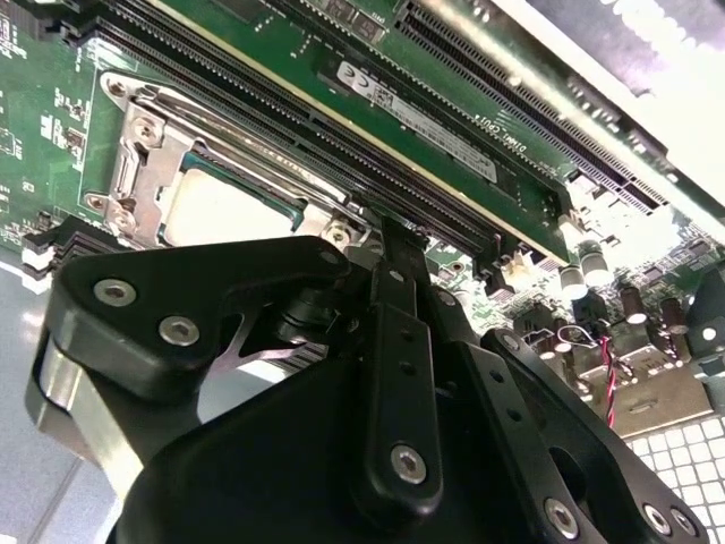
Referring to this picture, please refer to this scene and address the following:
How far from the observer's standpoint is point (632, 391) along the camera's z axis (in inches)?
6.83

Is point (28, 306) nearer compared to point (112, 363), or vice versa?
point (112, 363)

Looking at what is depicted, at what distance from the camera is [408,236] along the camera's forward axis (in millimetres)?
147

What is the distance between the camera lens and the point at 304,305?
0.352 feet

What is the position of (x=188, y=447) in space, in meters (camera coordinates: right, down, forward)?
(-0.023, 0.023, 0.058)

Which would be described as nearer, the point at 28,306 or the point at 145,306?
the point at 145,306

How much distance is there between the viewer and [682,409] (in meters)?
0.15

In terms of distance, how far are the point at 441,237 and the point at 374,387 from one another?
3.40 inches

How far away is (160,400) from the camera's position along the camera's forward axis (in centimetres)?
6.9

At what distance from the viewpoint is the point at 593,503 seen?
8.4cm

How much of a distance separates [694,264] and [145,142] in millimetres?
183

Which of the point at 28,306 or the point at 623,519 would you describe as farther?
the point at 28,306

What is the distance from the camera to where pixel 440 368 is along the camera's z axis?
102mm

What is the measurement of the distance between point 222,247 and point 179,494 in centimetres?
5.4

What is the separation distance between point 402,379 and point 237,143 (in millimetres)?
95

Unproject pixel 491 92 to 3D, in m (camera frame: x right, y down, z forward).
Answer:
(0.031, -0.043, 0.108)

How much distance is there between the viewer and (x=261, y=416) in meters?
0.07

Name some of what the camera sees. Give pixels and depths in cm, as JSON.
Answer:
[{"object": "cpu", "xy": [221, 209], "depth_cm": 15.3}, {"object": "green memory module", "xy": [431, 126], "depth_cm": 11.1}]
